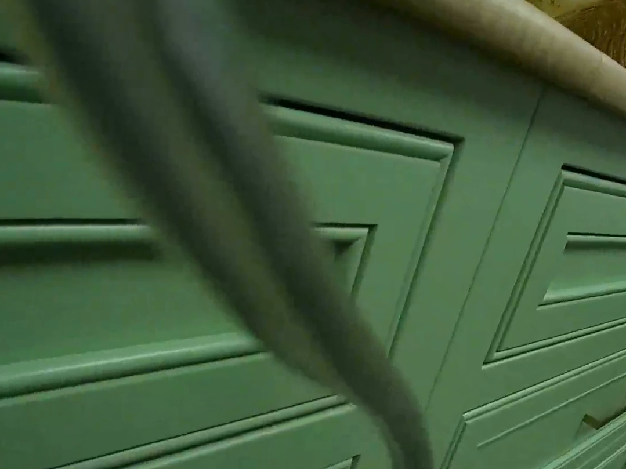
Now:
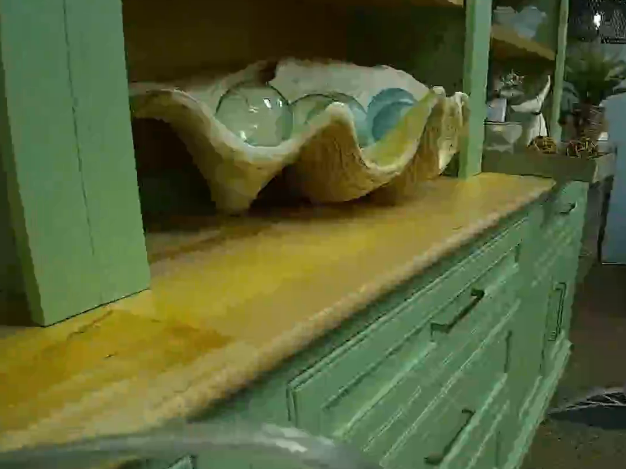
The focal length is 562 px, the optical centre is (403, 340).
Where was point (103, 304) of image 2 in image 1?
out of view
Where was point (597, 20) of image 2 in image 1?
out of view
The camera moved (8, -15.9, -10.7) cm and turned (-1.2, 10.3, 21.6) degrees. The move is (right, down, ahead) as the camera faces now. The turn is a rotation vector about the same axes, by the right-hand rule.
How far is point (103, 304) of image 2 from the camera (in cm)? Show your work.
Match in image 1: out of view, so can't triangulate
Estimated depth: about 42.6 cm
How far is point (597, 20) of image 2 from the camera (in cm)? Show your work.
Match in image 1: out of view, so can't triangulate
Estimated depth: about 278.3 cm
